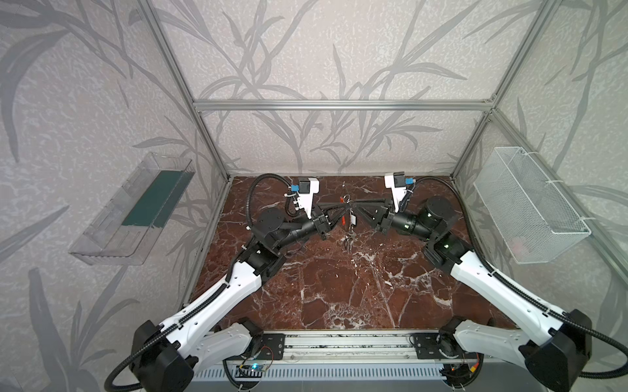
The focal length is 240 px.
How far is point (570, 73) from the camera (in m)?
0.688
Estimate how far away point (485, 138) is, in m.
1.053
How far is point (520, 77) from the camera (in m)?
0.859
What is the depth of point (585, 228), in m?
0.608
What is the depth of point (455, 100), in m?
0.978
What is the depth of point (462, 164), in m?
1.200
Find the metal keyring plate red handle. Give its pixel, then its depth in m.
(347, 201), 0.612 m
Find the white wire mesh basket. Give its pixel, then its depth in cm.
(537, 223), 64.1 cm
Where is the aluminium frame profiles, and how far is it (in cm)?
(567, 198), 66.2 cm
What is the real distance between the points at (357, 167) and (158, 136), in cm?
84.8
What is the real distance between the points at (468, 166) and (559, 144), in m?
0.464
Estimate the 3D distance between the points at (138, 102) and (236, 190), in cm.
53.6
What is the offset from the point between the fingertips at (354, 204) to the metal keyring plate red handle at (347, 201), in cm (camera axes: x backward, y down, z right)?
1.2, -0.8, -2.0
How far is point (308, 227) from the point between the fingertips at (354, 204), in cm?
13.8
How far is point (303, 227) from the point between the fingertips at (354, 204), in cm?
15.0
